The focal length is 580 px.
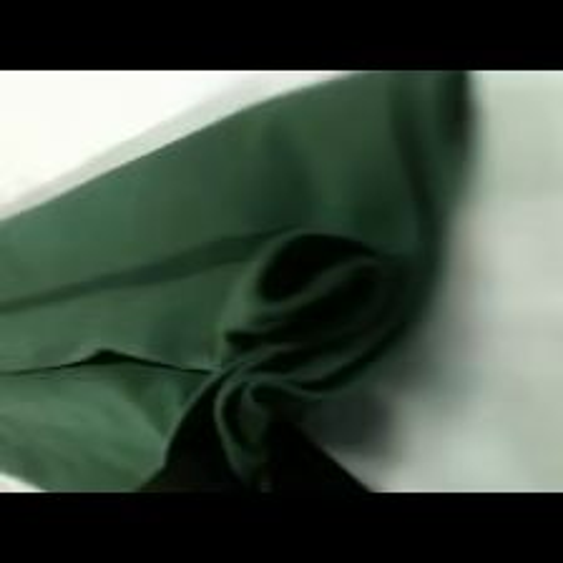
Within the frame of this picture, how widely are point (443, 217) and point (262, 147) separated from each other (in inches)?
2.36

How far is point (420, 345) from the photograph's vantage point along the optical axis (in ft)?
0.57

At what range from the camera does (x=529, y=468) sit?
0.15 m

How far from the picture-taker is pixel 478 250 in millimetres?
150

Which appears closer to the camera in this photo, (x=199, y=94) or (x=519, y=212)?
(x=519, y=212)

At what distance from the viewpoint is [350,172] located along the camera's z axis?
0.17 meters

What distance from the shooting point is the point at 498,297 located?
14.5 centimetres

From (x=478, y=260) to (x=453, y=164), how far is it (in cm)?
2.6

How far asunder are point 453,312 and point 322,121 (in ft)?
0.22

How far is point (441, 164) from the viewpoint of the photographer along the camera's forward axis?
154 millimetres

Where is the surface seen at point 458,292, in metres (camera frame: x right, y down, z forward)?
(0.059, -0.006, 0.160)

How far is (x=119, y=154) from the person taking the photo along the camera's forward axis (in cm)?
24.5

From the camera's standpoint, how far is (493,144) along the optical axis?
0.14m

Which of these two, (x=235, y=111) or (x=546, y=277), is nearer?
(x=546, y=277)

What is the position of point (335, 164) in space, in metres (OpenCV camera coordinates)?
(0.026, -0.043, 0.167)

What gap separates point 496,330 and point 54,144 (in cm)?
22.7

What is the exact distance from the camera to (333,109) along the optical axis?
0.534 ft

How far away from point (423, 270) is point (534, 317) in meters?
0.04

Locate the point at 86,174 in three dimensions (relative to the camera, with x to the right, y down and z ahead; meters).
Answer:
(-0.073, -0.064, 0.268)

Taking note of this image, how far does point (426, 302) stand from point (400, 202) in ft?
0.10
